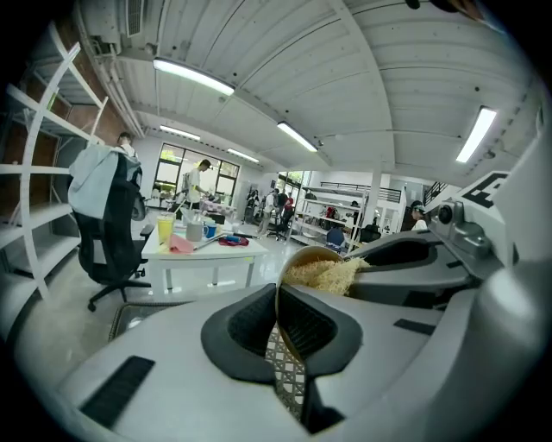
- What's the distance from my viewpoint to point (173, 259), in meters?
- 0.433 meters
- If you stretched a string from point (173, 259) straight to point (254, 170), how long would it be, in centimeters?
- 510.0 centimeters
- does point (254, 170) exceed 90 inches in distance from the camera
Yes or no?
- yes
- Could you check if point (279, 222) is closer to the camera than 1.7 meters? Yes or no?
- no
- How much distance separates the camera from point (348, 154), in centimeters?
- 304.9 centimeters
